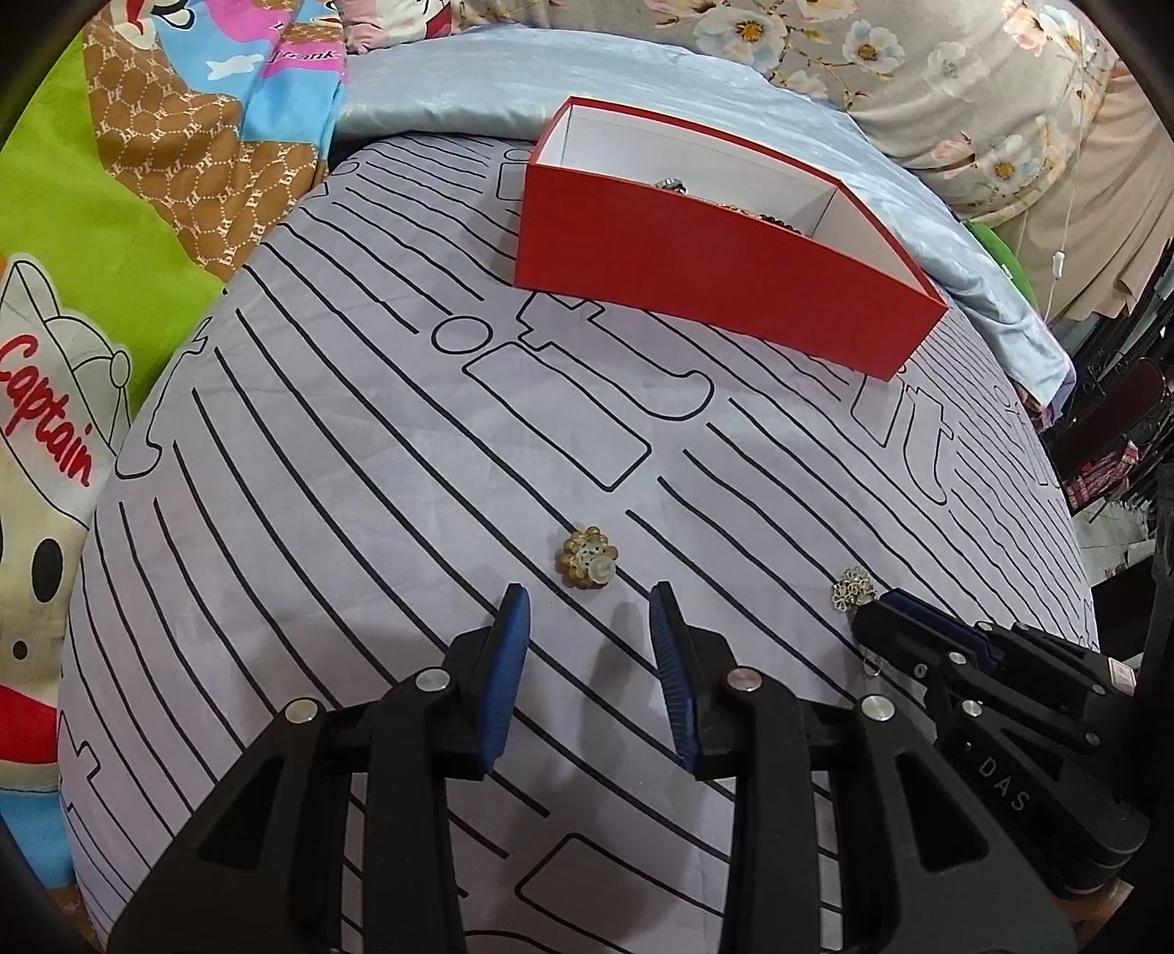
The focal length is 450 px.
Can the camera see the small round gold flower brooch right now? Write 1 for yes and 0 for no.
=> 1
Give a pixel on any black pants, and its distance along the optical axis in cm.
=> The camera can't see the black pants from here.
